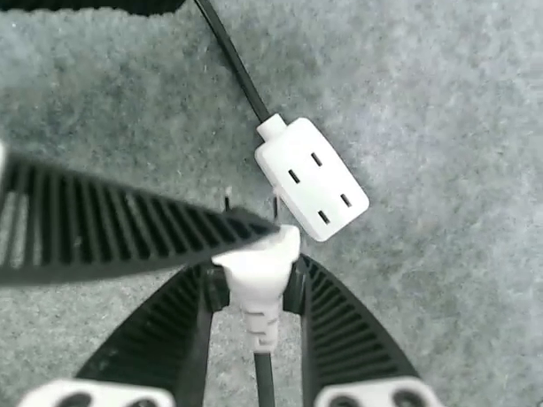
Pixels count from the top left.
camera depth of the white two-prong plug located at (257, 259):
0.119 metres
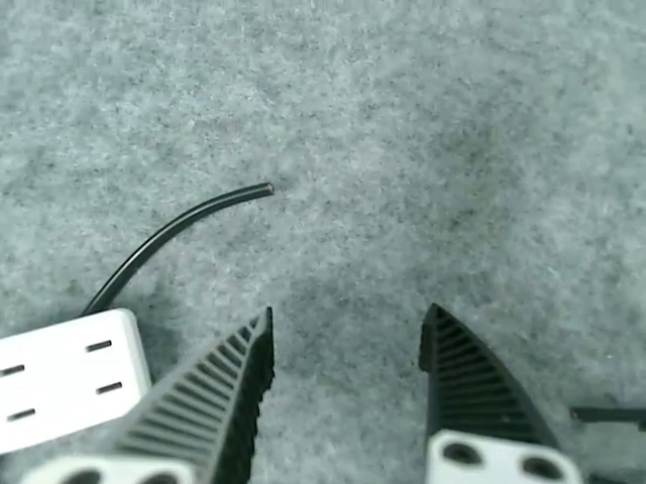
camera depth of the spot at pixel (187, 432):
0.082 metres
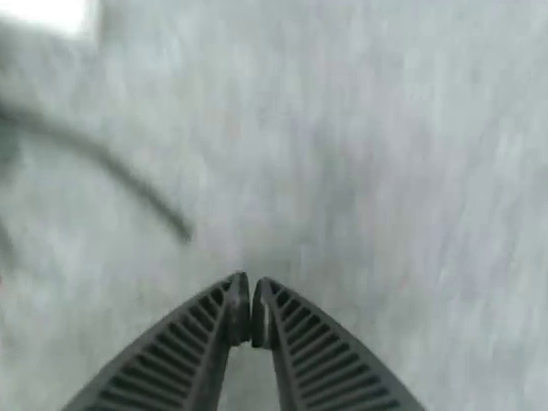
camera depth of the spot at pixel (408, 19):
0.218 metres
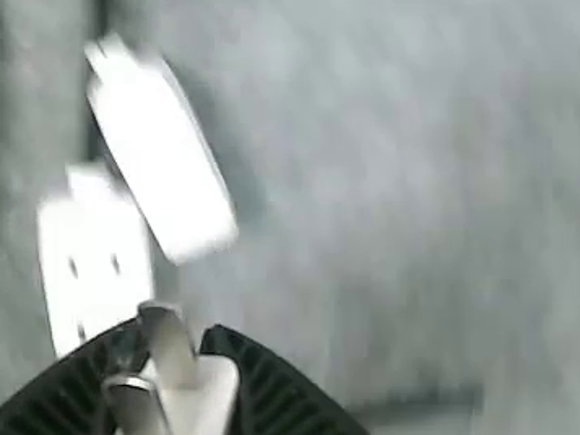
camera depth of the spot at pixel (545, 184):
0.239 metres
